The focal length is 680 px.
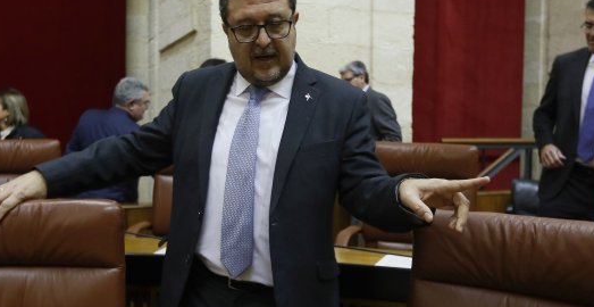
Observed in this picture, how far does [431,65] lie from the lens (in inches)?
259

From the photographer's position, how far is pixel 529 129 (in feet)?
23.2

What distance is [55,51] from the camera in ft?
22.1

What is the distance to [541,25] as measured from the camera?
23.4 feet

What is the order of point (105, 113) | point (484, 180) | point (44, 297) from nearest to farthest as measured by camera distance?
point (484, 180)
point (44, 297)
point (105, 113)

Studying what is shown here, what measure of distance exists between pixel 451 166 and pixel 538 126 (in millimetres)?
432

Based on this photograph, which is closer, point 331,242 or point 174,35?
point 331,242

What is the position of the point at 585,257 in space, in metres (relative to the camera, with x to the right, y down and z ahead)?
(0.54, 0.20, 1.26)

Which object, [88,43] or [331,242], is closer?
[331,242]

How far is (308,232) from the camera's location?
1.48 m

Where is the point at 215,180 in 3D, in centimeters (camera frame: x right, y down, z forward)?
(-18, 6, 153)

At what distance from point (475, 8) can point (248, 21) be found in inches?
223

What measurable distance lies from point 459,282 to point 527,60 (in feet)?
20.8

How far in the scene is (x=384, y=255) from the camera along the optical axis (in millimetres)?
2157

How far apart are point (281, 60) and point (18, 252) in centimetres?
72

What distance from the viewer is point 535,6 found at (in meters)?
7.18

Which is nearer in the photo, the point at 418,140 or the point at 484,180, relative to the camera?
the point at 484,180

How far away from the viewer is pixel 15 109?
4.80 metres

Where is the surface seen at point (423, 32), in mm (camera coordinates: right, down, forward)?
(1211, -1162, 6490)

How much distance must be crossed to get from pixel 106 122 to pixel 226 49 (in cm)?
85

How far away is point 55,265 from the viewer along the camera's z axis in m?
1.55

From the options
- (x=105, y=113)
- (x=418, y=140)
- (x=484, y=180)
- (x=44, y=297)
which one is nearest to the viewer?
(x=484, y=180)

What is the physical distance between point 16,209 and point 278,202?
59cm
